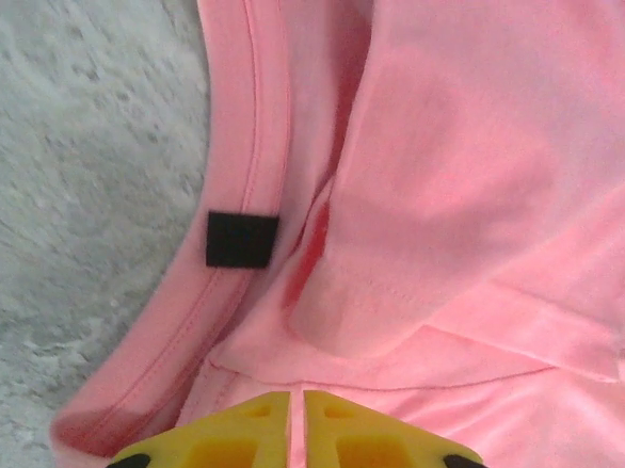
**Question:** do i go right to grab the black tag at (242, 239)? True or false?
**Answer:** false

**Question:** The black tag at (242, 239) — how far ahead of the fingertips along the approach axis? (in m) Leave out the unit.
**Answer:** 0.042

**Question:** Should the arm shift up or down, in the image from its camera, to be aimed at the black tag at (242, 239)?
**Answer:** up

